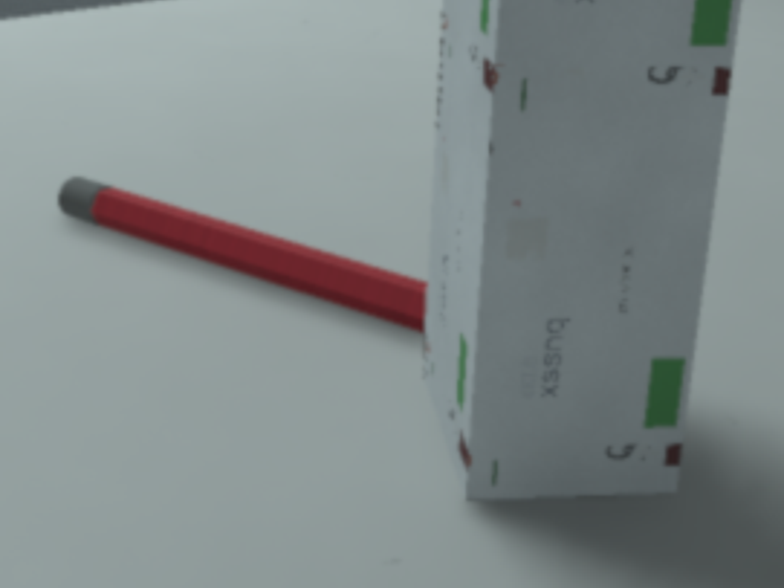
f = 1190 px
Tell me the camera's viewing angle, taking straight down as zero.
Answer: 67 degrees.
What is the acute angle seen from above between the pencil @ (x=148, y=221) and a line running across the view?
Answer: 35 degrees.
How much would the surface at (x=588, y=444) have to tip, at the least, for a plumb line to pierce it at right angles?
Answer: 90 degrees.
